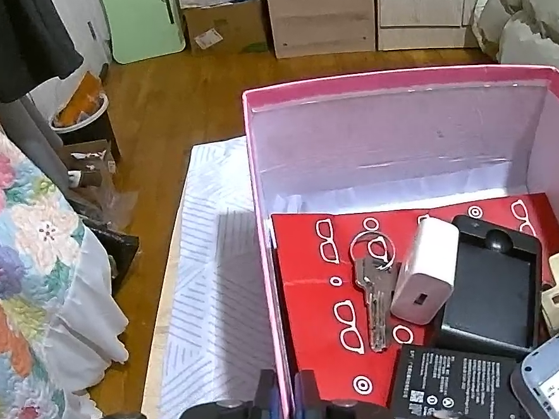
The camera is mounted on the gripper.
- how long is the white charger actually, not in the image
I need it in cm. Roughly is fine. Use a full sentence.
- The estimate for the length of the white charger is 6cm.
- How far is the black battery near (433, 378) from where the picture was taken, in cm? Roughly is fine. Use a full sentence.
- From the lens, the black battery near (433, 378) is about 21cm away.
